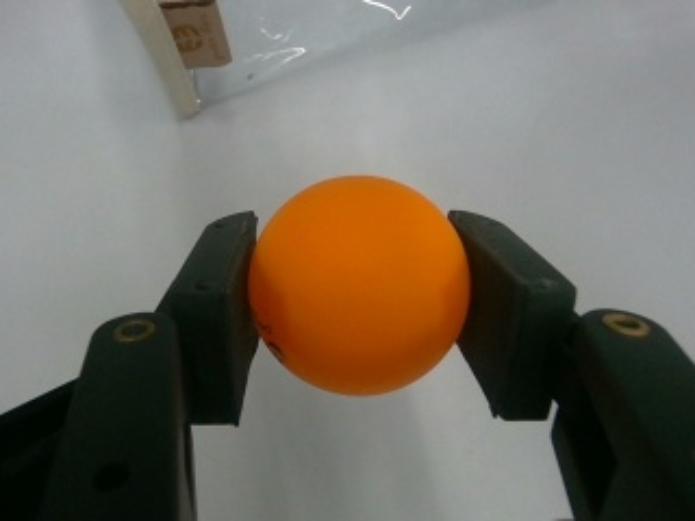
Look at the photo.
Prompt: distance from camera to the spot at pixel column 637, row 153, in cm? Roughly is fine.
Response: Maybe 19 centimeters.

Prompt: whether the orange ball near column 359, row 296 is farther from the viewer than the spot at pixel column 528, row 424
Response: Nope.

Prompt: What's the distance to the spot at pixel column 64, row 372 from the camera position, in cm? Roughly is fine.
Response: 19 centimeters from the camera.

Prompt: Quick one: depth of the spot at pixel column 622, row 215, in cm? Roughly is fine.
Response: About 19 centimeters.

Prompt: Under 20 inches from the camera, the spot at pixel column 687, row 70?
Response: Yep.

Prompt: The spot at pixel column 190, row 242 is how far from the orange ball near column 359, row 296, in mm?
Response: Somewhere around 130 millimeters.

